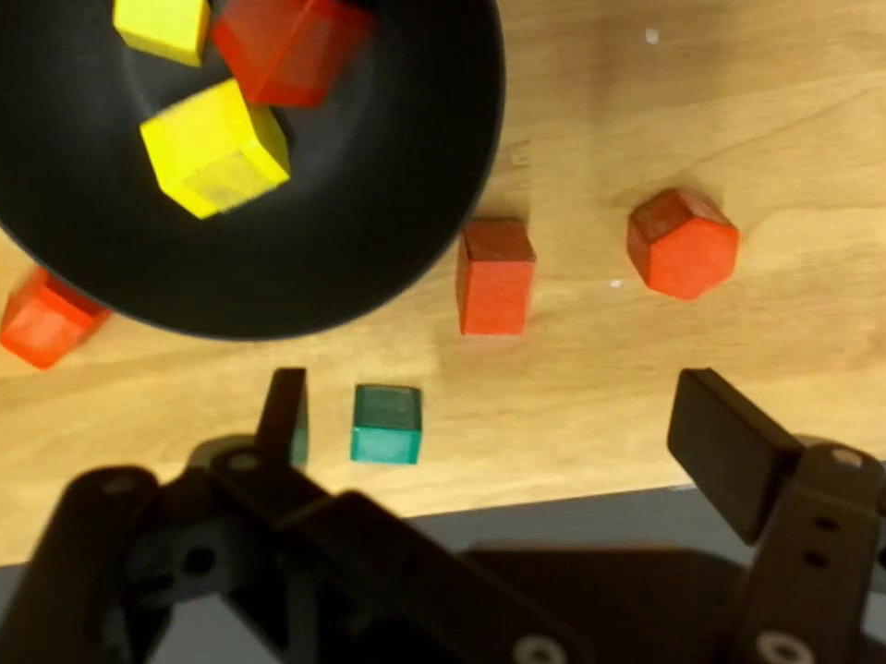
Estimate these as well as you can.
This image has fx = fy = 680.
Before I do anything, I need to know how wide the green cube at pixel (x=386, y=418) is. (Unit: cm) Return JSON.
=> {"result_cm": 3.3}
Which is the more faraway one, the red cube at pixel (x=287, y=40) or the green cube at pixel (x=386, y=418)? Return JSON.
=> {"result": "green cube"}
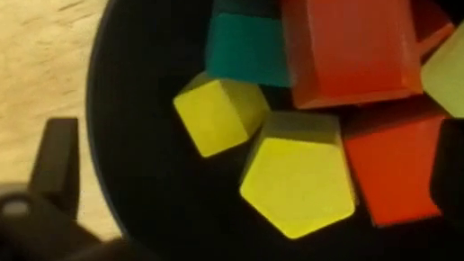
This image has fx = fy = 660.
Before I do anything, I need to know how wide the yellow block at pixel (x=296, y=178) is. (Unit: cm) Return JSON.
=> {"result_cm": 3.6}
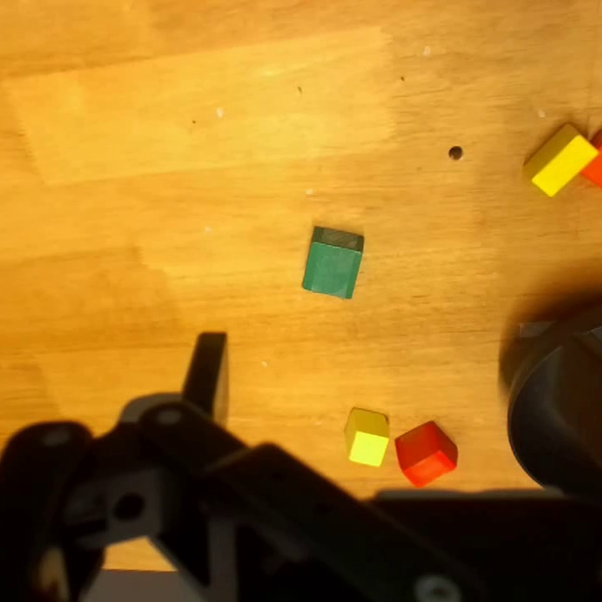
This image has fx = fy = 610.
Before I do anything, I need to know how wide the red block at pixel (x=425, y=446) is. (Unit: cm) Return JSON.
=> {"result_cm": 4.7}
